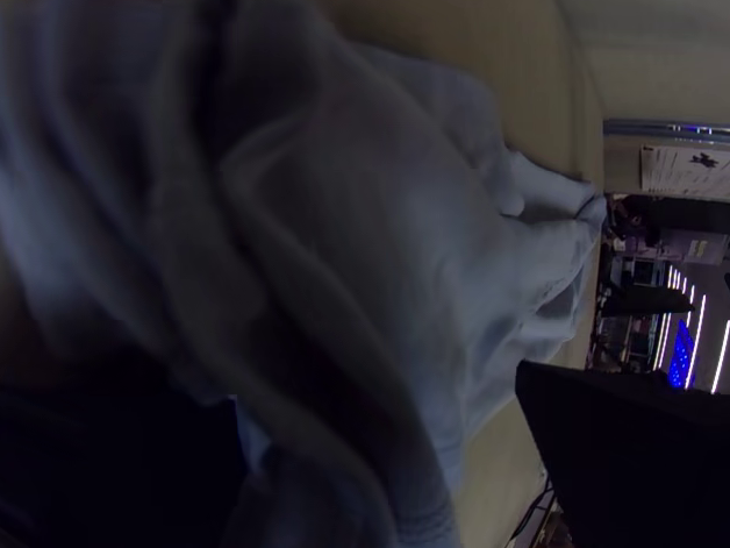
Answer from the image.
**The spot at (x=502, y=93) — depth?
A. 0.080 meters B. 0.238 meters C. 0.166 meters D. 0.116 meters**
B. 0.238 meters

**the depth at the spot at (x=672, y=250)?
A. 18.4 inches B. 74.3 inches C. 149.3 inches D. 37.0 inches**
C. 149.3 inches

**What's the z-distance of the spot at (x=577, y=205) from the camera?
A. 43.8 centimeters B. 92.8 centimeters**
A. 43.8 centimeters

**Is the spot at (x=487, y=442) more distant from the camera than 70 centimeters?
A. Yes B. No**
B. No

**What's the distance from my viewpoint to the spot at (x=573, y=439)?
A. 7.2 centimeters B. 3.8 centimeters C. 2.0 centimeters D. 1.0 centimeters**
A. 7.2 centimeters

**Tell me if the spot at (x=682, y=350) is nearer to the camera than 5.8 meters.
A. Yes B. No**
A. Yes

